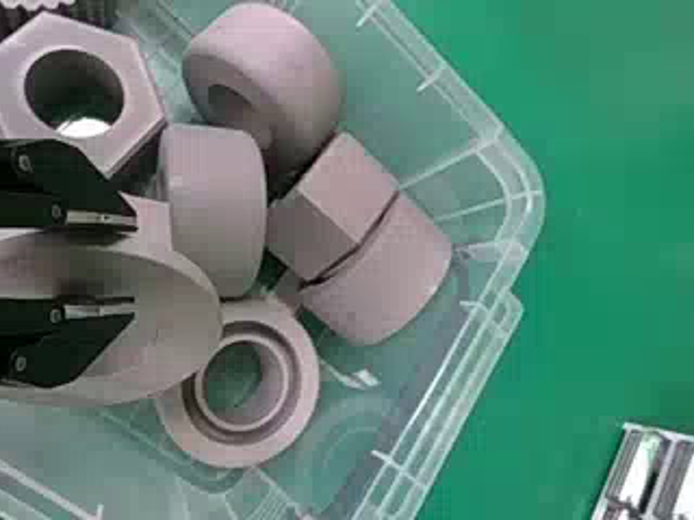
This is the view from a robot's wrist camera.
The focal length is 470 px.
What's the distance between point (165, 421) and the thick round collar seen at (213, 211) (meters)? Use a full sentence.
The distance separating point (165, 421) and the thick round collar seen at (213, 211) is roughly 0.120 m.
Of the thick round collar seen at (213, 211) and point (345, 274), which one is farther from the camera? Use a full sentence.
In terms of distance to the camera, between point (345, 274) and the thick round collar seen at (213, 211) the larger belongs to point (345, 274).
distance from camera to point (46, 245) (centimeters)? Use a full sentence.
The distance between the lens and point (46, 245) is 13.3 cm.
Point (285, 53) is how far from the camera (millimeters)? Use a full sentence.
The camera is separated from point (285, 53) by 255 mm.
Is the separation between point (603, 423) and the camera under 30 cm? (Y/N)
N
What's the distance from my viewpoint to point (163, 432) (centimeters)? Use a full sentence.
In this image, the depth of point (163, 432) is roughly 29.7 cm.
